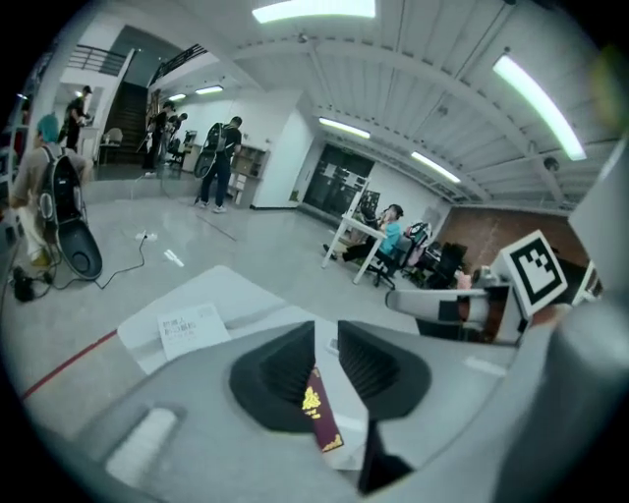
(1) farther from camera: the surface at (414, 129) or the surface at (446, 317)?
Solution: surface at (414, 129)
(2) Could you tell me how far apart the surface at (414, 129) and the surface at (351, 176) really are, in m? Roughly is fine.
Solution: 2.6
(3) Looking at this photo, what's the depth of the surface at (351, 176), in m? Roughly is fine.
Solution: 4.7
